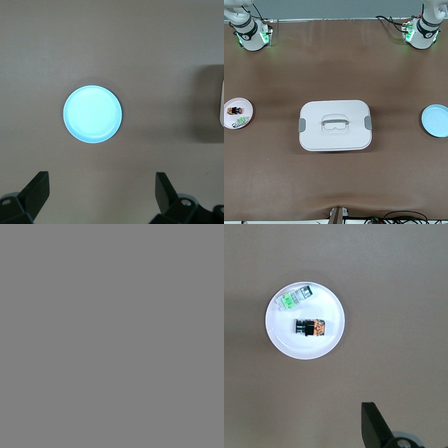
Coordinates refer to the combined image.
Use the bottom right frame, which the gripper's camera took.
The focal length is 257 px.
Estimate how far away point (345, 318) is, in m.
0.612
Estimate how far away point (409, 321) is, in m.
0.607
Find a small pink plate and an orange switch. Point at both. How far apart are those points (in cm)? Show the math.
Small pink plate: pixel (304, 351), depth ≈ 62.2 cm
Orange switch: pixel (312, 328), depth ≈ 58.8 cm
Offset across the image ≈ 5.9 cm
Depth offset = 62.2 − 58.8 = 3.4 cm
Distance = √(offset across the image² + depth offset²) = √(5.9² + 3.4²) = 6.8 cm
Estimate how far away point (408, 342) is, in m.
0.616
